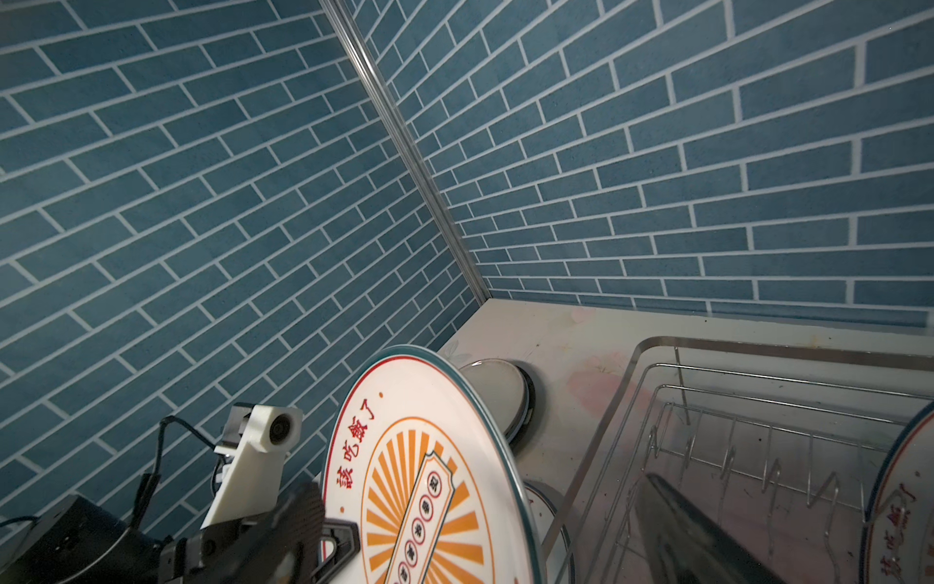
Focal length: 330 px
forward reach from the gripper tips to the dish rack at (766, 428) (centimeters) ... 20.5
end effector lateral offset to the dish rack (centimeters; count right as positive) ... +32.9
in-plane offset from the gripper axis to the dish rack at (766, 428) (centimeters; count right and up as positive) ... [+32.9, -19.1]
